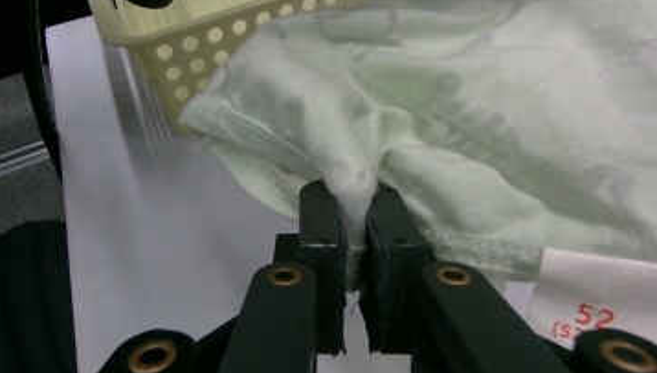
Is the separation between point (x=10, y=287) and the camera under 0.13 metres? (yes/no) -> No.
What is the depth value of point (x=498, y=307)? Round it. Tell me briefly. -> Around 0.06 metres.
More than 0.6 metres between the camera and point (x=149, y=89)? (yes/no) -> No.
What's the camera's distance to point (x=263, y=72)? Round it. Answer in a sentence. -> I'd say 0.10 metres.
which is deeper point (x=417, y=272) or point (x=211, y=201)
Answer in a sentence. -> Point (x=211, y=201) is deeper.
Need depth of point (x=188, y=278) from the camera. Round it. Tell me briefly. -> Around 0.21 metres.
